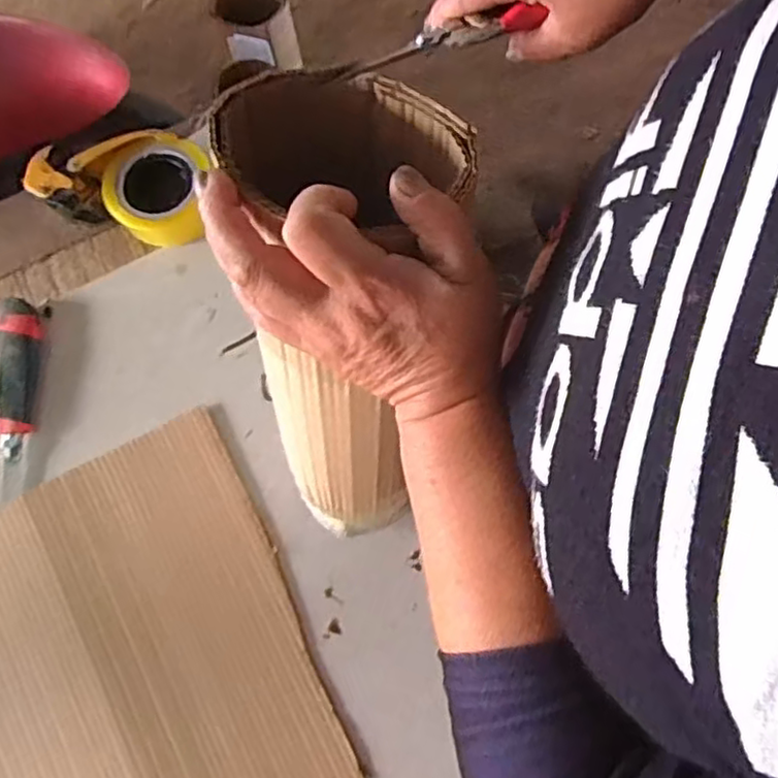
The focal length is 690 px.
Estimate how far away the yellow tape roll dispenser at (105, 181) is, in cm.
76.6
